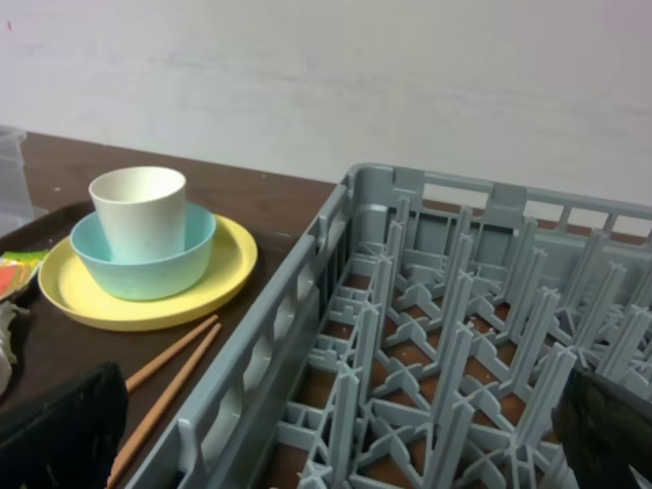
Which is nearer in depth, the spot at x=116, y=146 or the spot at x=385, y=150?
spot at x=385, y=150
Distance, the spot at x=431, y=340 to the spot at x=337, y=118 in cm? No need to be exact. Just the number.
35
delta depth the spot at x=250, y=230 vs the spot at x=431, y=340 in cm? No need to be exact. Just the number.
14
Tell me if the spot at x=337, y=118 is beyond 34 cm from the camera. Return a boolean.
True
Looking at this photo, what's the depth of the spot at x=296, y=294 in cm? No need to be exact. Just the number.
29
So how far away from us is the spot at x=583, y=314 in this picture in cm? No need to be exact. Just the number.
38
